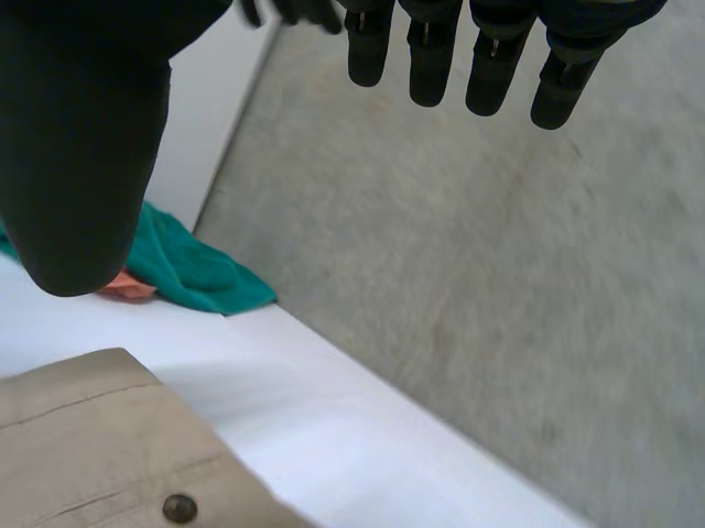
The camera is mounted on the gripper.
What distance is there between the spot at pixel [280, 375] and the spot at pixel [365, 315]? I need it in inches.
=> The distance is about 8.6 in.
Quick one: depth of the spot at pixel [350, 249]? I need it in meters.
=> 0.752 m, roughly.
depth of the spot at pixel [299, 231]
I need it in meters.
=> I'd estimate 0.816 m.
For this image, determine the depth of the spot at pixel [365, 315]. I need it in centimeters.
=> 72.4 cm from the camera.
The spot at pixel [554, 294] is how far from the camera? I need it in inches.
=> Roughly 22.7 in from the viewpoint.
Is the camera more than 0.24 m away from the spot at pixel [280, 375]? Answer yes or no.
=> yes
